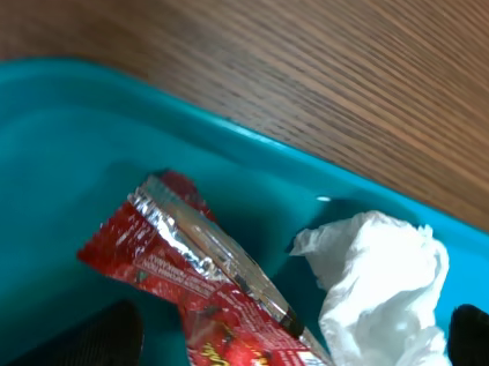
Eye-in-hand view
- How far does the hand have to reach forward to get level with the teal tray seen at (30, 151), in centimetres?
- 5.1cm
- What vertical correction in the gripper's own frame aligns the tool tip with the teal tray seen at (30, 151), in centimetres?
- Up 2.6cm
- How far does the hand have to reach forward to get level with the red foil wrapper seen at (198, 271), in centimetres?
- 2.3cm
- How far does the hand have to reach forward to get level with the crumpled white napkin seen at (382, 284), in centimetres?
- 5.2cm
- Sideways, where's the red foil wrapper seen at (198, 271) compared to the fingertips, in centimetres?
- Left 3.0cm
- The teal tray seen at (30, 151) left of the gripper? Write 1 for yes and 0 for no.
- 1
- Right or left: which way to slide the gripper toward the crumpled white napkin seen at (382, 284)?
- Right
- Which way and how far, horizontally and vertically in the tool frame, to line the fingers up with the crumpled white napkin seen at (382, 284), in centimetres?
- Right 3.6cm, down 3.3cm
